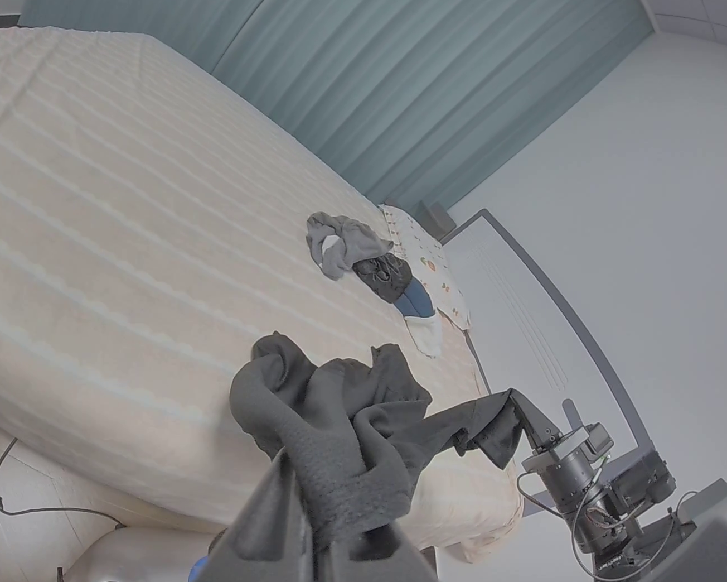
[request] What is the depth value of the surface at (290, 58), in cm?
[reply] Approx. 130.1 centimetres.
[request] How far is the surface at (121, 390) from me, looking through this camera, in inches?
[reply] Approx. 8.6 inches.
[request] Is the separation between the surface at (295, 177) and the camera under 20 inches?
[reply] No.
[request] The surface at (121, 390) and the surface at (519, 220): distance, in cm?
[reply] Approx. 171.8 centimetres.
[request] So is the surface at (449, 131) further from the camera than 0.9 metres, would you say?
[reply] Yes.
